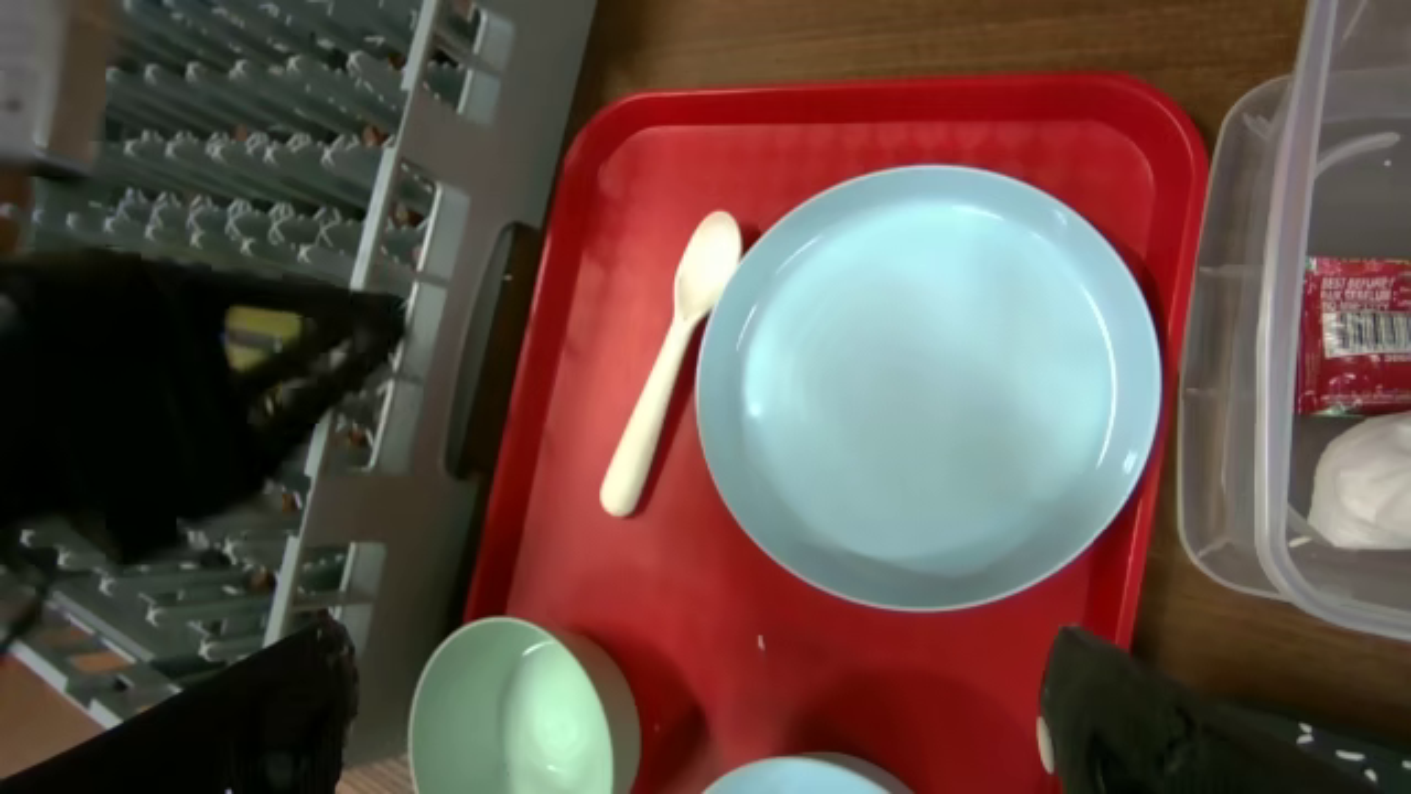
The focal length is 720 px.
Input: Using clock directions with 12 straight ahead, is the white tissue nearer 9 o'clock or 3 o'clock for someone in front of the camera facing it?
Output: 9 o'clock
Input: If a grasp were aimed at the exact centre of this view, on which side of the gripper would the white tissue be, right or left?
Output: right
